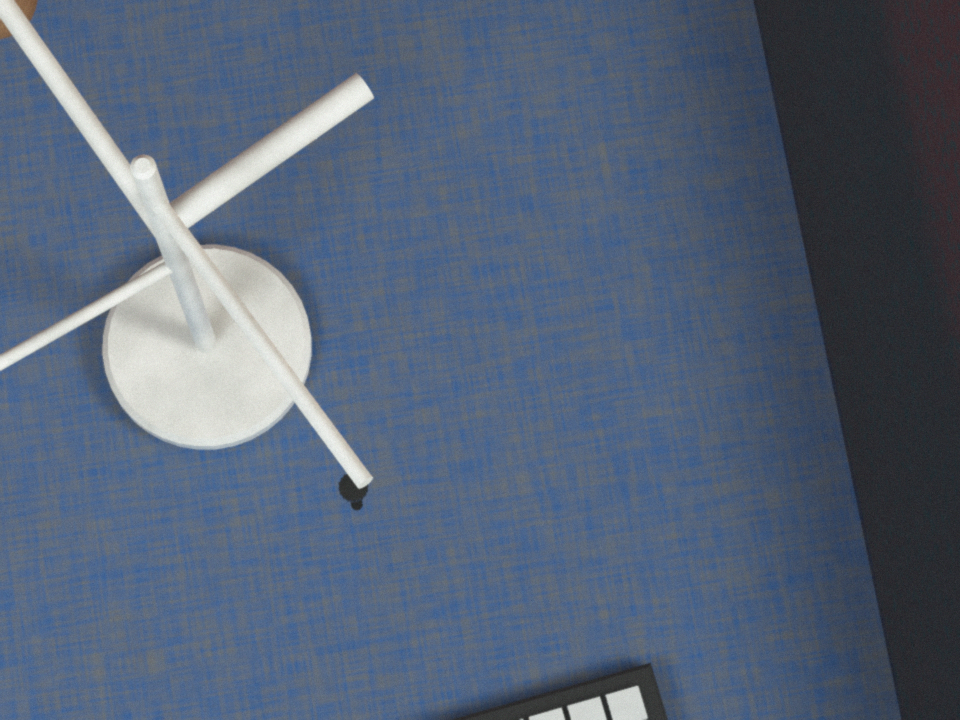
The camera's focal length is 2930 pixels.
| the bolt located at (352, 492) depth from viewpoint (meters) | 1.17 |
| range to the surface at (401, 525) (meters) | 1.43 |
| the surface at (567, 154) vs the surface at (298, 397) nearer | surface at (298, 397) |
| the surface at (127, 309) depth (meters) | 1.44 |
| estimated depth of the surface at (541, 298) (meters) | 1.46 |
| 3D dist the bolt located at (352, 492) to the surface at (541, 298) (meters) | 0.31 |
| camera depth of the surface at (138, 415) (meters) | 1.43 |
